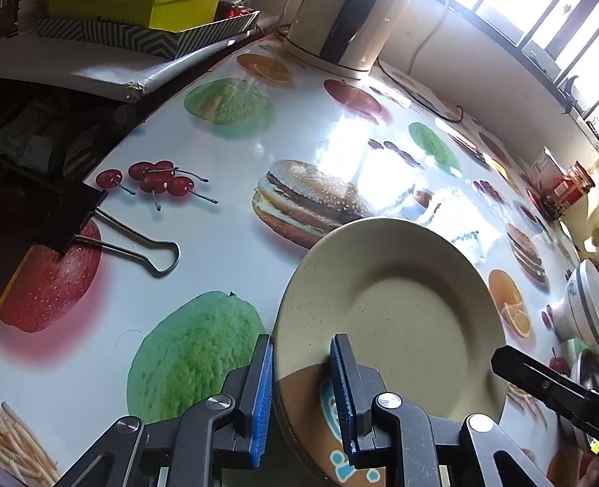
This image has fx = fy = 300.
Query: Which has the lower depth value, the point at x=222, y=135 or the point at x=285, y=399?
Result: The point at x=285, y=399.
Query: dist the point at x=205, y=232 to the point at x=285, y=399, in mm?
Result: 110 millimeters.
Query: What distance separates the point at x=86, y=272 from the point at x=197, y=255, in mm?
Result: 65 millimeters.
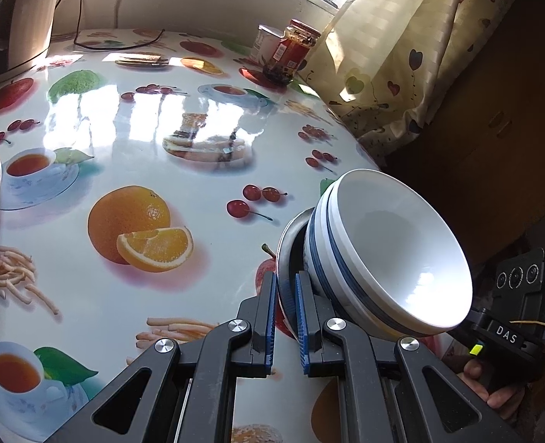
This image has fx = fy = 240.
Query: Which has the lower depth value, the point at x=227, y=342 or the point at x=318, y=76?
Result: The point at x=227, y=342.
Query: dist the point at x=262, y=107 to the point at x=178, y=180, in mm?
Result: 201 millimeters.
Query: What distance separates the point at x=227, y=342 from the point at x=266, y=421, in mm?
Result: 101 millimeters.
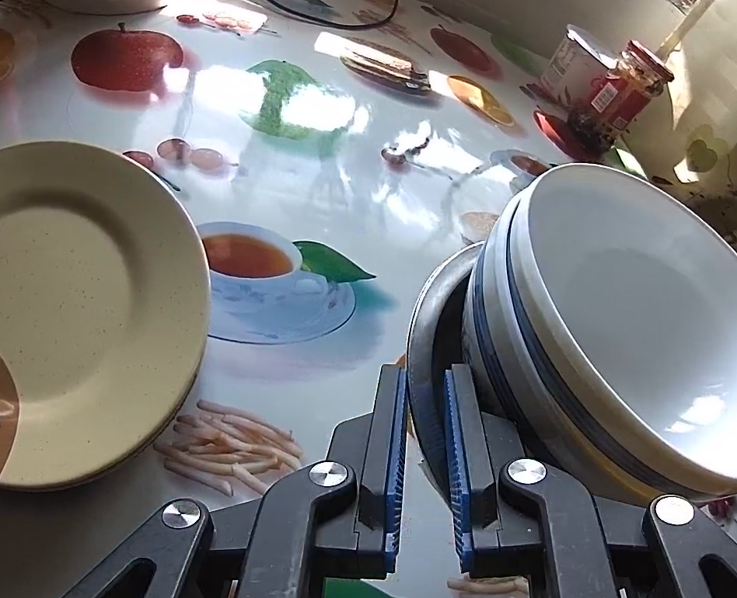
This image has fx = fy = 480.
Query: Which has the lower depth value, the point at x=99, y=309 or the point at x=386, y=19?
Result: The point at x=99, y=309.
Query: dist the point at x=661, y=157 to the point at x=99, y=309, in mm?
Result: 728 millimeters.
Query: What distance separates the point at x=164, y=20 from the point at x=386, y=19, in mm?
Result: 247 millimeters.
